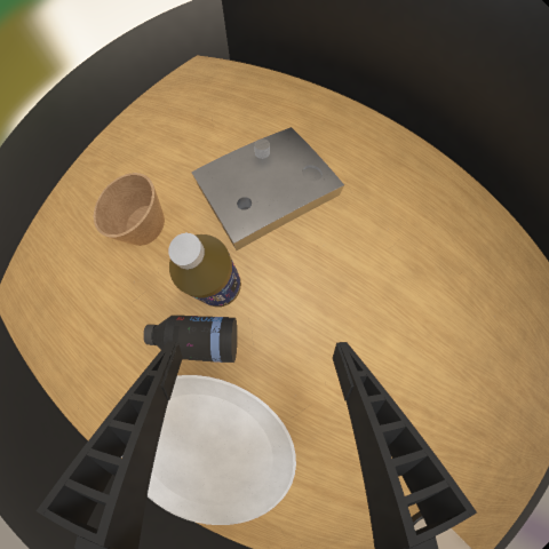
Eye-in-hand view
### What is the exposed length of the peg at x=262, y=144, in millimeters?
22

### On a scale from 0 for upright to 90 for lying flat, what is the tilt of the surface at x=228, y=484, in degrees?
90

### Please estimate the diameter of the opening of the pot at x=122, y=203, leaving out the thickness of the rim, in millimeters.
101

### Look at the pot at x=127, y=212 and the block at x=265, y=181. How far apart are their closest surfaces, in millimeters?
68

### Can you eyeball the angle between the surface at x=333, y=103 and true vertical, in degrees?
90

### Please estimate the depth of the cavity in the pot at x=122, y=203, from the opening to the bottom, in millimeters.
75

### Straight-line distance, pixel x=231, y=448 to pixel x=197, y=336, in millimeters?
185

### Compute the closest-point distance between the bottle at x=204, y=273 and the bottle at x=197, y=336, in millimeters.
16

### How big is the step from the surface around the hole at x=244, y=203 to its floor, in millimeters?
32

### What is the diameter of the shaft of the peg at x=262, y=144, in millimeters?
25

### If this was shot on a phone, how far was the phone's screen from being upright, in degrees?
76

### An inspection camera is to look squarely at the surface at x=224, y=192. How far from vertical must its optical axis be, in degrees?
0

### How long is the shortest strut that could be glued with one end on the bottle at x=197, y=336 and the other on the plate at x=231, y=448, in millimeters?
22

